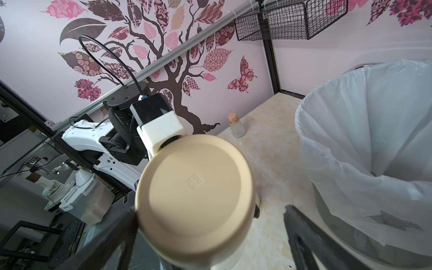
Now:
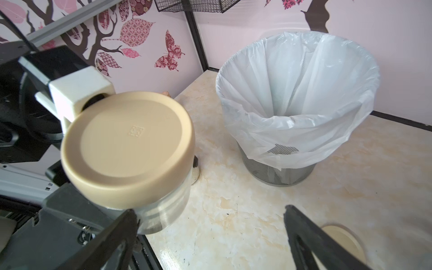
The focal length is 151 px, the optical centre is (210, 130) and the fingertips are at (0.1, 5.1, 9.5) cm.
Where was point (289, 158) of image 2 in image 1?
[402, 235]
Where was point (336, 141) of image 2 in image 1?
out of view
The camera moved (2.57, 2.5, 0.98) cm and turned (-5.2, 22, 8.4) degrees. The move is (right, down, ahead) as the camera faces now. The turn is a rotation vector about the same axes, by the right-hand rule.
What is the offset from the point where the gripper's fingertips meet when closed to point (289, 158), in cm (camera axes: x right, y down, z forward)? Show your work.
In image 1: (402, 235)
Lens distortion: small, but non-square pixels can throw off triangulation
Estimated depth ~ 25.7 cm
Right of the camera ~ 13.3 cm
Down from the camera ~ 4.4 cm
Offset = (right, down, depth) - fingertips = (13.3, 4.4, 25.7) - (0.1, 5.1, 9.5) = (13.2, -0.7, 16.2) cm
Between the fingers? no
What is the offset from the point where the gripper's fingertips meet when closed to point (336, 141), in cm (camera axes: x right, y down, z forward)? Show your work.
In image 1: out of view, so can't triangulate
Estimated depth ~ 24.0 cm
Right of the camera = (x - centre x) * depth / focal length = (336 - 210) * 24.0 / 151 = 20.0 cm
Down from the camera = (y - centre y) * depth / focal length = (141 - 130) * 24.0 / 151 = 1.7 cm
Offset = (right, down, depth) - fingertips = (20.0, 1.7, 24.0) - (0.1, 5.1, 9.5) = (19.9, -3.4, 14.5) cm
Between the fingers? no
